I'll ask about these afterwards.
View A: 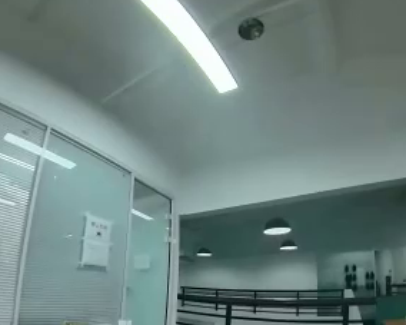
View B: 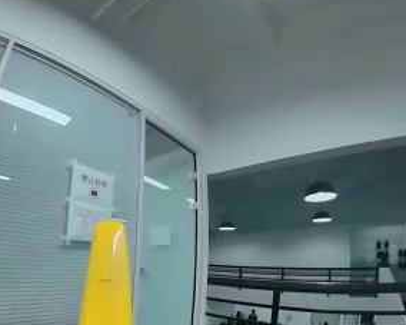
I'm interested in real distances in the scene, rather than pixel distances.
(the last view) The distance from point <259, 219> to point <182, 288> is 4.60m.
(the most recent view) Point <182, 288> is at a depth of 1.79m.
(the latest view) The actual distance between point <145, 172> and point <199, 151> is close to 0.95m.
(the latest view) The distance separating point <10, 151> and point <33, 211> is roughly 0.33m.
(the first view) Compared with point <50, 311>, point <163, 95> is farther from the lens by 1.97m.
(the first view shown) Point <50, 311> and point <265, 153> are 2.96m apart.
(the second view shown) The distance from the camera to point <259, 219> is 6.06m.
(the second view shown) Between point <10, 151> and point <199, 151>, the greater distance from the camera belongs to point <199, 151>.
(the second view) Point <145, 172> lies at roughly 1.69m from the camera.
